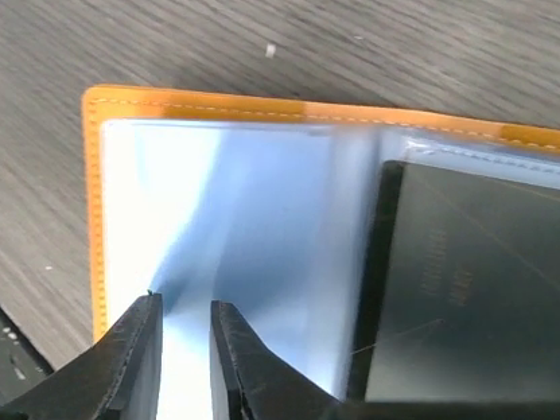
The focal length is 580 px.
Operator: Tell me how much more distant the spot at pixel (x=240, y=275) is than the spot at pixel (x=475, y=265). Give it in centimetres. No need to be exact.
Robot: 2
Operator: What's the camera depth reading for the spot at pixel (x=544, y=252), in centimetres? No need to be exact.
Robot: 12
Operator: distance from camera to the spot at pixel (x=494, y=238), in centimetres? No need to be exact.
Robot: 12
Operator: Please tell me the depth of the spot at pixel (x=541, y=136) as seen from the camera. Give it in centimetres. No need to be exact.
Robot: 12
Operator: Measure the spot at pixel (x=541, y=136) to the spot at pixel (x=443, y=168), straight line. Give it in centimetres. No need to be exact.
Robot: 2
